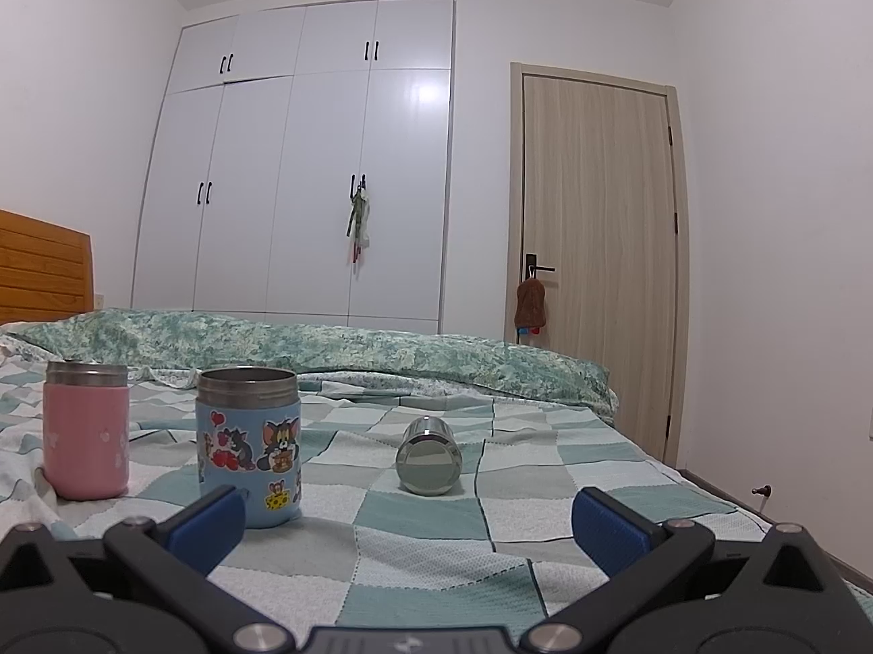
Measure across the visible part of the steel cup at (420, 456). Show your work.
Actual size ≈ 6.3 cm
Edge pixels: (395, 456), (461, 456)
Size in the image = 461 - 395 = 66 px
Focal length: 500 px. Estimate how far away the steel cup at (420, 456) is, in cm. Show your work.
Depth = focal length * actual size / size in the image = 500 * 6.3 / 66 = 47.7 cm
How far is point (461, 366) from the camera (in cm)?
116.3
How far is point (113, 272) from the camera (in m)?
2.374
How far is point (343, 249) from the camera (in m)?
2.416
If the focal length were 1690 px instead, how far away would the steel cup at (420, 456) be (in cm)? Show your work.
Depth = focal length * actual size / size in the image = 1690 * 6.3 / 66 = 161.3 cm
